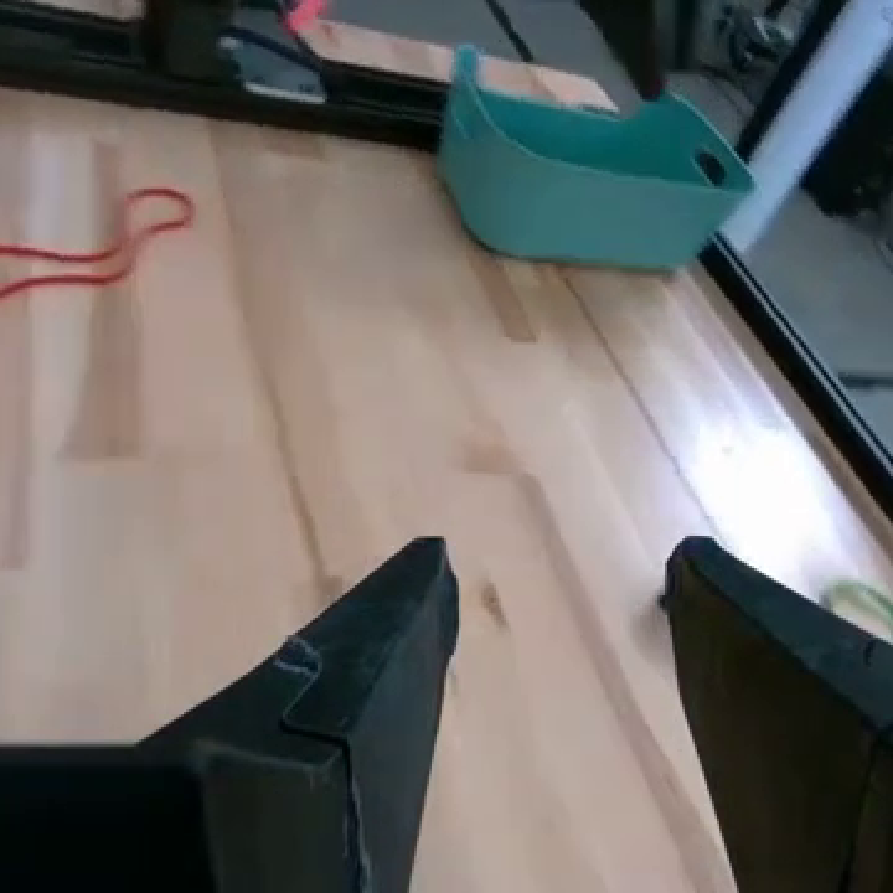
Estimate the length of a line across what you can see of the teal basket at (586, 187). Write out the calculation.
Real size ≈ 19.5 cm
Edges: (441, 140), (731, 208)
Apparent size = √((731 − 441)² + (208 − 140)²) = 298 px
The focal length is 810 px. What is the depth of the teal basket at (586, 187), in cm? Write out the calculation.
Depth = focal length × real size / apparent size = 810 × 19.5 / 298 = 53.0 cm
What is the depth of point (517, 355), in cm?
46.4
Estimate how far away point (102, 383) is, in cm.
34.7
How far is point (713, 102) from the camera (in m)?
3.472
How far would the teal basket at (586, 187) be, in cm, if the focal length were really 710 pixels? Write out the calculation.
Depth = focal length × real size / apparent size = 710 × 19.5 / 298 = 46.5 cm
